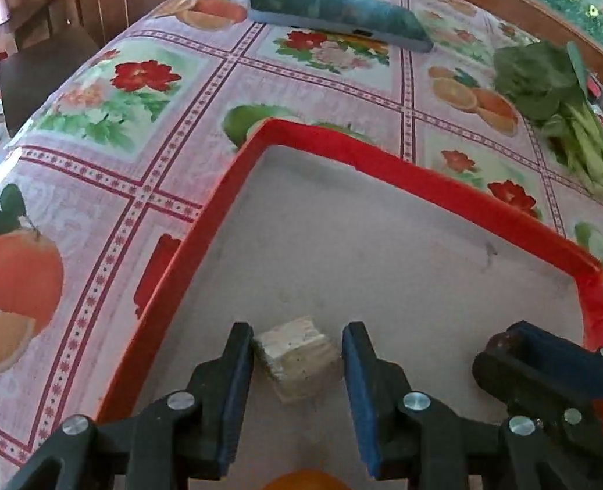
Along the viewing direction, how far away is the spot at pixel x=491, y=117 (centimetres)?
24.0 cm
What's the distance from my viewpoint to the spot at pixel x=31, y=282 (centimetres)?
11.2 cm
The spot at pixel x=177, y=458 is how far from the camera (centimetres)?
6.2 cm
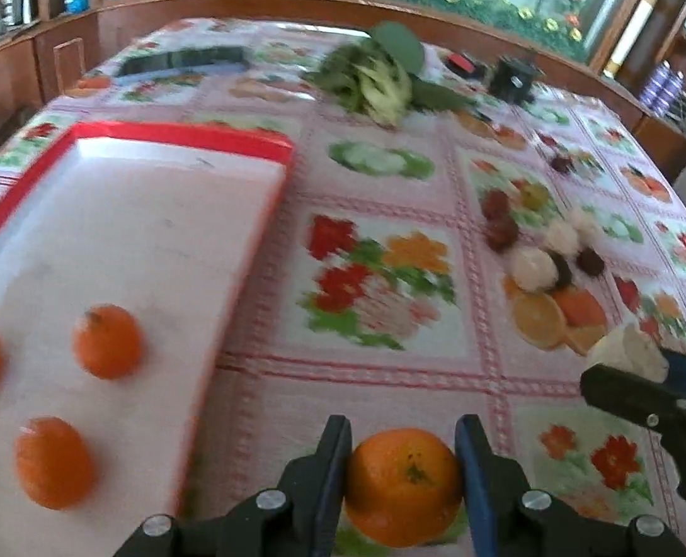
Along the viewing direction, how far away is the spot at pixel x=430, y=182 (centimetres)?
28.8 cm
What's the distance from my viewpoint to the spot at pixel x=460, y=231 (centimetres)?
25.6 cm
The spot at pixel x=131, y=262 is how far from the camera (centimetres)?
19.8 cm
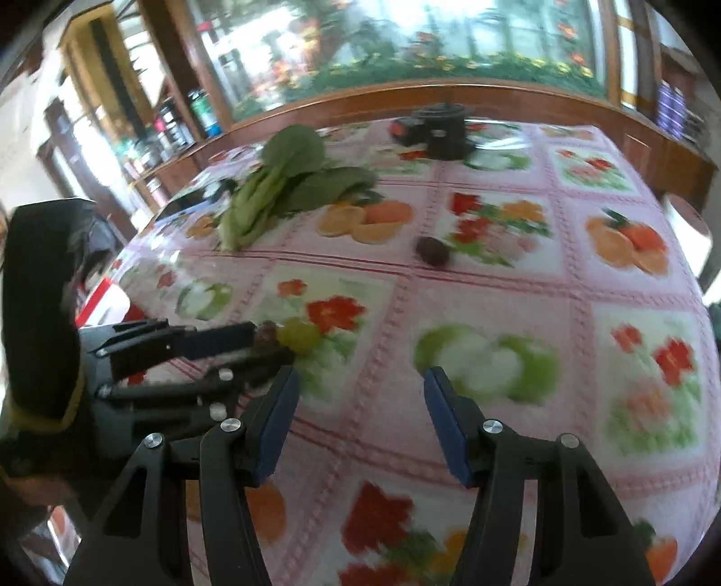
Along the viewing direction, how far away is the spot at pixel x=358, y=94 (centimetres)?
85.8 cm
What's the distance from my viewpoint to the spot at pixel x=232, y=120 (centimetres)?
111.9 cm
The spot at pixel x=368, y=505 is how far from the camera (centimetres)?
10.6 cm
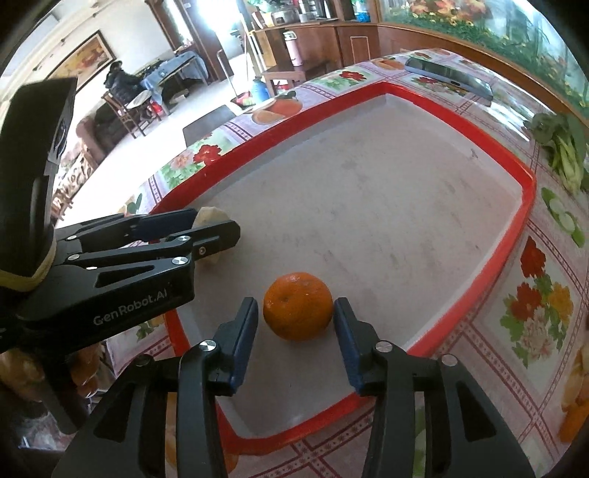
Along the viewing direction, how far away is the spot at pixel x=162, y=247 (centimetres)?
9.3 cm
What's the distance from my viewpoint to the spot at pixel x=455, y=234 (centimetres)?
12.9 cm
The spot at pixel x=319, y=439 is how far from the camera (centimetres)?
9.4 cm
